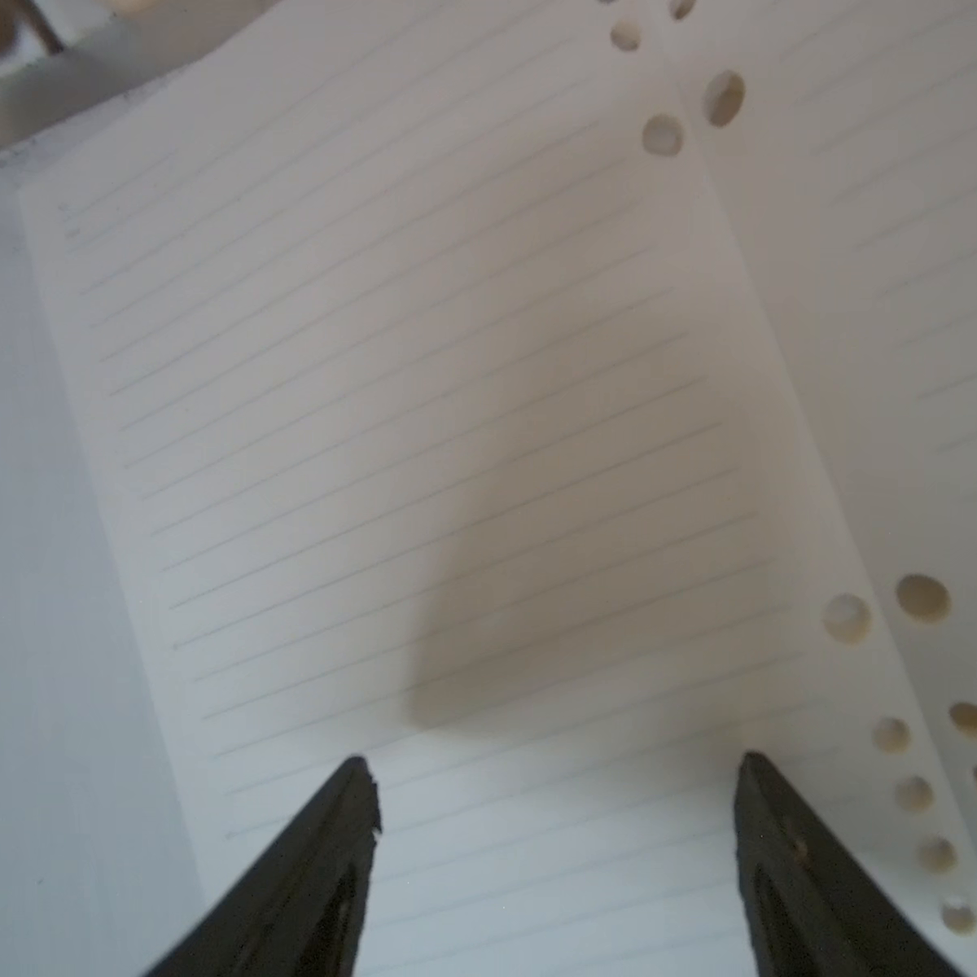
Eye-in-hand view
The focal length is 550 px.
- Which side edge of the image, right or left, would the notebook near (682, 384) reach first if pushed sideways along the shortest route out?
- Right
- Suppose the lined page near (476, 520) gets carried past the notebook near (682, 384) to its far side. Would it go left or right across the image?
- Right
